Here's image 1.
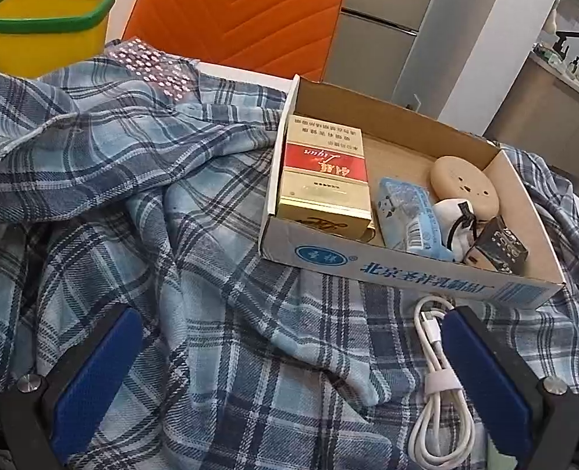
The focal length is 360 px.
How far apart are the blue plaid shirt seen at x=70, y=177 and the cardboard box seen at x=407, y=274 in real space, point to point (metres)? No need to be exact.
Around 0.20 m.
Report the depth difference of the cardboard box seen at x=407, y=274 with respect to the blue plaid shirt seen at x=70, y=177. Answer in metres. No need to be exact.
The gap is 0.05 m.
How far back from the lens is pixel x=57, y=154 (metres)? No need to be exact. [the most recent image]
The camera is 0.15 m from pixel x=57, y=154.
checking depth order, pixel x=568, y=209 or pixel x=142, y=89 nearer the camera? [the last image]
Pixel x=142, y=89, by the look of it.
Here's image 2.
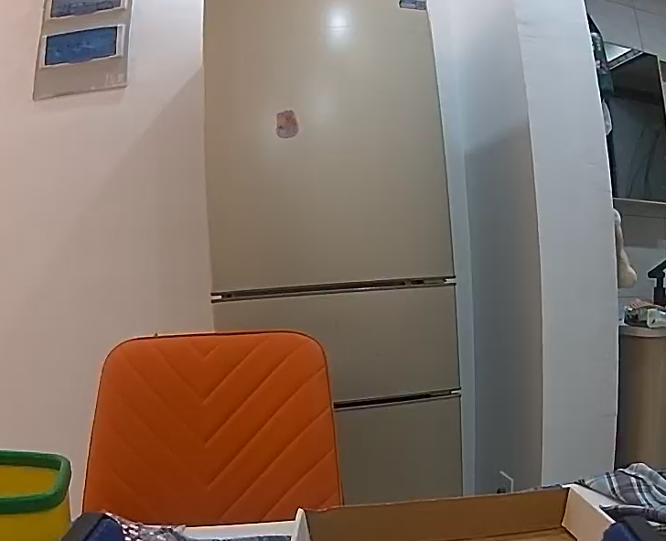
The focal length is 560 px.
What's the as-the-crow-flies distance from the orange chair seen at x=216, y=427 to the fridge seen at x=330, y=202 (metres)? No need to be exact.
Estimated: 0.58 m.
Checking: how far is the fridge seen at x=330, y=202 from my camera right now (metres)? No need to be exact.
About 1.16 m.
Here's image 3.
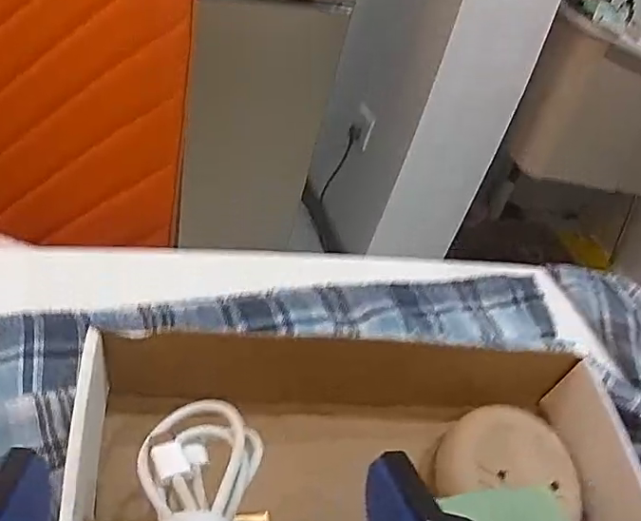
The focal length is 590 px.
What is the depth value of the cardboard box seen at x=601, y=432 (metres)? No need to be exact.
Estimated at 0.26 m.
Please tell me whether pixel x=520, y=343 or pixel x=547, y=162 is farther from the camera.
I think pixel x=547, y=162.
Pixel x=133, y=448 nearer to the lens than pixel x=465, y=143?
Yes
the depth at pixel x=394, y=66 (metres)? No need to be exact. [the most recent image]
The depth is 1.24 m.
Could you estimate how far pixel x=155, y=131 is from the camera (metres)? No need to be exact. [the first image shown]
0.24 m.
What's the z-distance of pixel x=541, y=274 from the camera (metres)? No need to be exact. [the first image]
That's 0.25 m.
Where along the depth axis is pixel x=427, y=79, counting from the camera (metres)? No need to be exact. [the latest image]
I'd estimate 1.13 m.
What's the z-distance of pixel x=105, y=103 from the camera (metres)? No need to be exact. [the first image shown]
I'd say 0.22 m.
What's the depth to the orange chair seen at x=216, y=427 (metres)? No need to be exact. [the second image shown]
I'd estimate 0.72 m.
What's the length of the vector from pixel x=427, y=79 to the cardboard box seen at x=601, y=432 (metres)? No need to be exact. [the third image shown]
roughly 0.98 m
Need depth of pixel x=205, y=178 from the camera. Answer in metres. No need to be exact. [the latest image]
Close to 1.01 m.
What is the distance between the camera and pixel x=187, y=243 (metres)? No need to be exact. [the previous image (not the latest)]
Estimated at 1.60 m.
